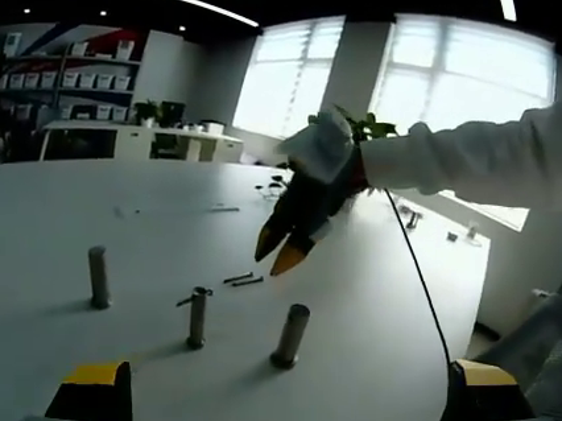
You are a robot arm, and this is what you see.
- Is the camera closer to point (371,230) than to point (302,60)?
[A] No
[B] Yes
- [B]
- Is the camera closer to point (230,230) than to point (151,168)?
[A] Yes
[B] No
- [A]
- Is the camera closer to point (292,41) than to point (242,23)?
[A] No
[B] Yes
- [B]
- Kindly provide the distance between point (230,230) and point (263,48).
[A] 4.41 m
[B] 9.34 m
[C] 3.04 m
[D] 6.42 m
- [A]
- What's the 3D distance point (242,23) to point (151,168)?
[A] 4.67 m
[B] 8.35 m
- [A]
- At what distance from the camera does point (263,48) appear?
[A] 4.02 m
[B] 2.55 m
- [A]
